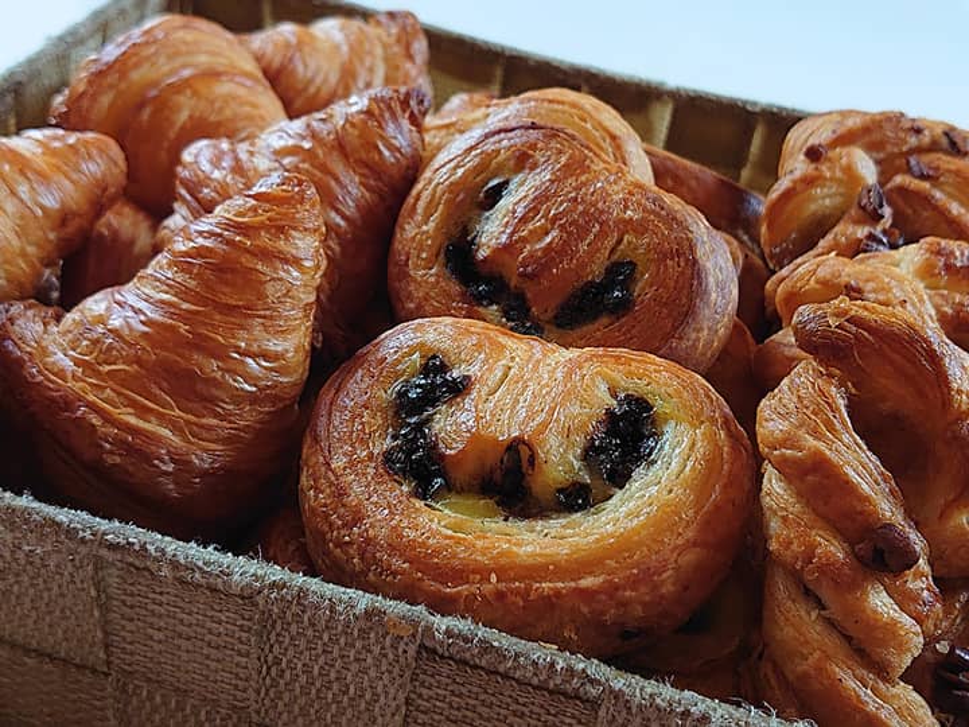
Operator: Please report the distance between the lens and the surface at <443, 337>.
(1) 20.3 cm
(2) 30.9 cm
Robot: 2
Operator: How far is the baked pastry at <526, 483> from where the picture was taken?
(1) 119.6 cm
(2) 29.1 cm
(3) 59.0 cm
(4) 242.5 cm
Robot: 2
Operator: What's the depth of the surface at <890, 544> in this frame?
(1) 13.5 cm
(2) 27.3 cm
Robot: 2
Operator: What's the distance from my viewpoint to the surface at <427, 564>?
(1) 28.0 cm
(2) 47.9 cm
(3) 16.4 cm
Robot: 1
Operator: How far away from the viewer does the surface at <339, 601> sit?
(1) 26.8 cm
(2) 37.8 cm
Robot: 1
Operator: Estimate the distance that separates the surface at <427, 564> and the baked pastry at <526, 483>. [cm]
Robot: 2.2 cm
